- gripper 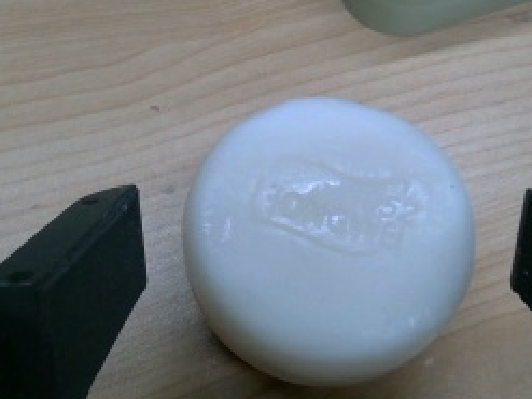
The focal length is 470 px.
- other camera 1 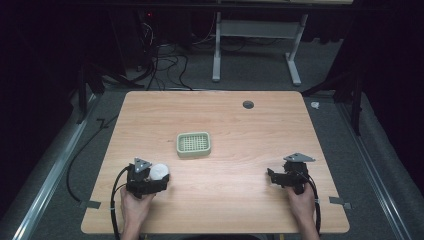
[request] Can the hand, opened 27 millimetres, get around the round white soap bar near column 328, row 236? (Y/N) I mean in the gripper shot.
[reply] N.
